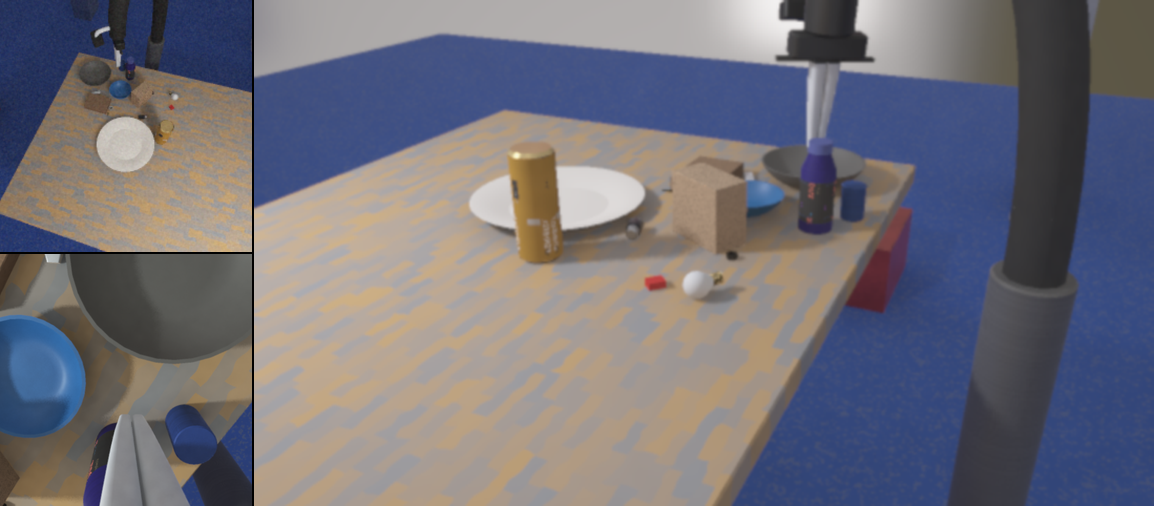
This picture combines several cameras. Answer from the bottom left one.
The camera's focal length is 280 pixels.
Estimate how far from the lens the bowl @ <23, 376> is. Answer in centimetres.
23.9

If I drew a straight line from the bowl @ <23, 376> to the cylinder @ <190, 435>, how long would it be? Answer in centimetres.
14.8

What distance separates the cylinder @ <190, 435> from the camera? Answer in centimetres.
20.6

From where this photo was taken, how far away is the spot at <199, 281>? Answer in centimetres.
22.0

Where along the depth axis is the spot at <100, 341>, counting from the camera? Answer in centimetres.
23.6

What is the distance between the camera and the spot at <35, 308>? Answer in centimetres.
22.9

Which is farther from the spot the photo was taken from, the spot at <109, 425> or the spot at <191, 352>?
spot at <109, 425>

